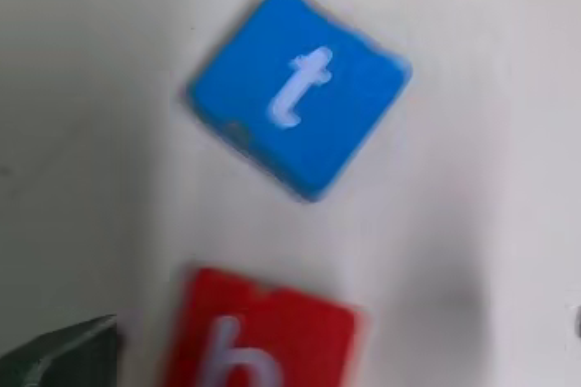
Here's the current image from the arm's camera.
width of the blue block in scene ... 3.2 cm
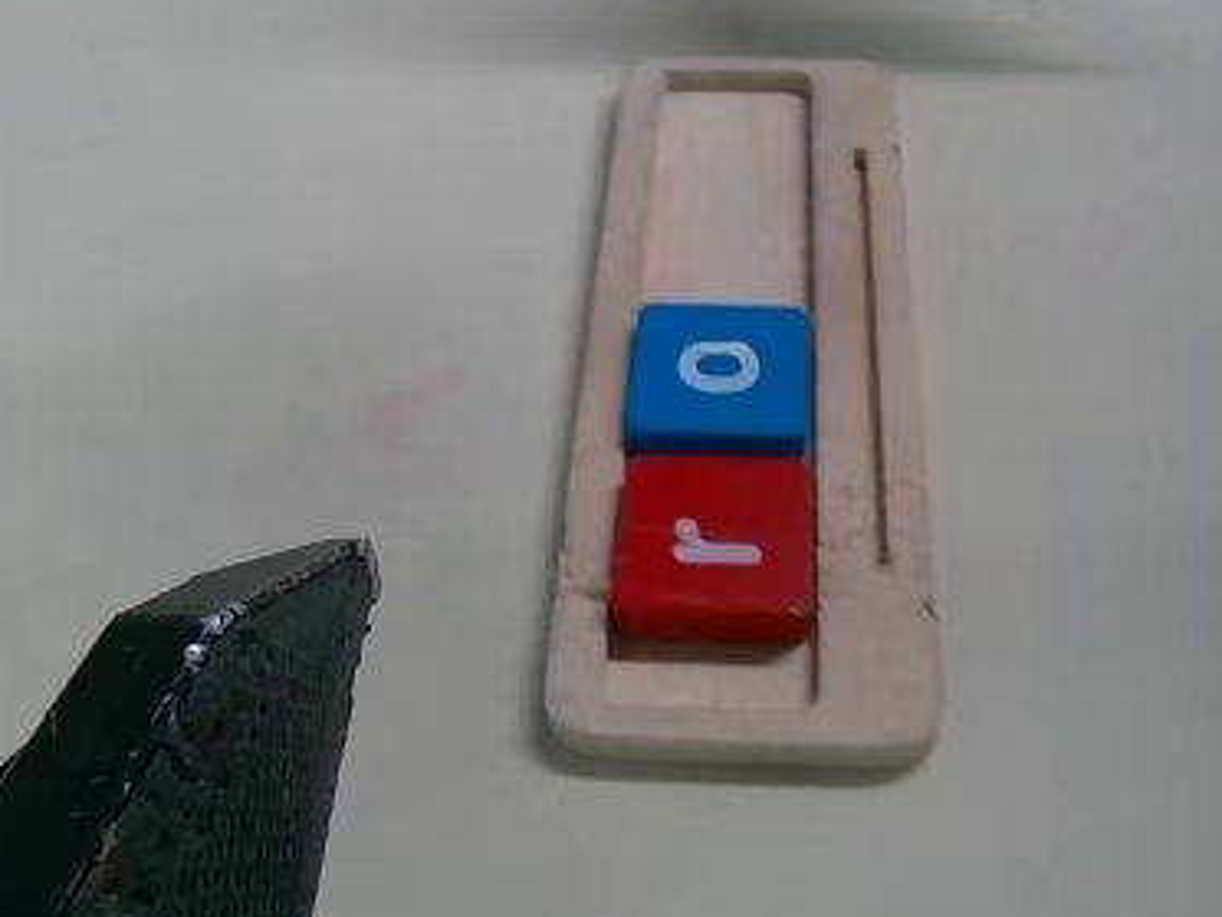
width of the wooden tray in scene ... 5.9 cm
